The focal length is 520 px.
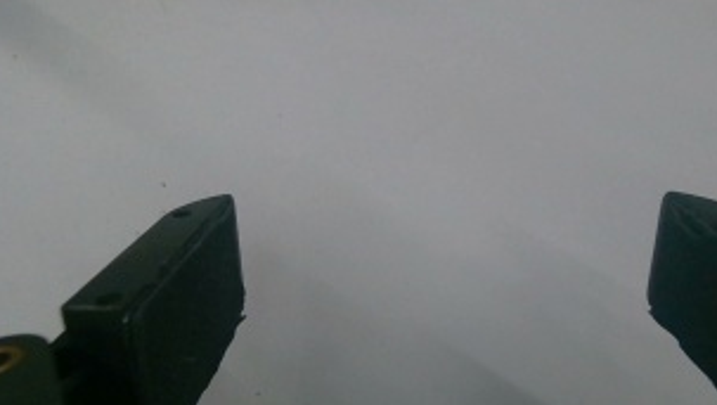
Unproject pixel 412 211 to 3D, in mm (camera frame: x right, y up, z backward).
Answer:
(16, -3, -148)

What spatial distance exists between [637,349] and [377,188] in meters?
0.084

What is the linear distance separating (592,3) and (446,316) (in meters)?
0.180

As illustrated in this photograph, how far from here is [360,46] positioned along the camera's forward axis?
0.612ft

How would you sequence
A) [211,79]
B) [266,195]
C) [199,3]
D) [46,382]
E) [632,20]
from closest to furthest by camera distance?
[46,382]
[266,195]
[211,79]
[199,3]
[632,20]

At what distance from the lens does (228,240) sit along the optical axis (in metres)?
0.088

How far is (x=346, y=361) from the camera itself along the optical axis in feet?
0.399

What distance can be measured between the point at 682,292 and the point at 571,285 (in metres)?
0.064

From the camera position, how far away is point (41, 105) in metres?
0.153

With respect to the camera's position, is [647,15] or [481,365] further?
[647,15]

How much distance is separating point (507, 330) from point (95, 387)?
3.83 inches

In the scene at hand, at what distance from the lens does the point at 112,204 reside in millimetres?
137

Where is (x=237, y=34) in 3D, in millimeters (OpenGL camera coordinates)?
(-42, 59, -181)

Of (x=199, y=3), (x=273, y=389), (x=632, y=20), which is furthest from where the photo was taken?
(x=632, y=20)

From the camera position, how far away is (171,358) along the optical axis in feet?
0.233

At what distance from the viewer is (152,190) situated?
0.141m

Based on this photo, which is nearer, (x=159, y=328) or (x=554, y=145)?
(x=159, y=328)

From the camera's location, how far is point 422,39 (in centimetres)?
19.4

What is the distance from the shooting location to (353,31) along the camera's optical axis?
19.1 centimetres

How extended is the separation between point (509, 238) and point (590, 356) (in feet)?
0.125

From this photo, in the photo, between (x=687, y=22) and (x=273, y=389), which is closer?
(x=273, y=389)

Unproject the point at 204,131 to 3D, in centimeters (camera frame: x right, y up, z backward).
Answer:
(-4.5, 2.1, -15.5)

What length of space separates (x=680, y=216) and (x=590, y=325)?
0.213ft
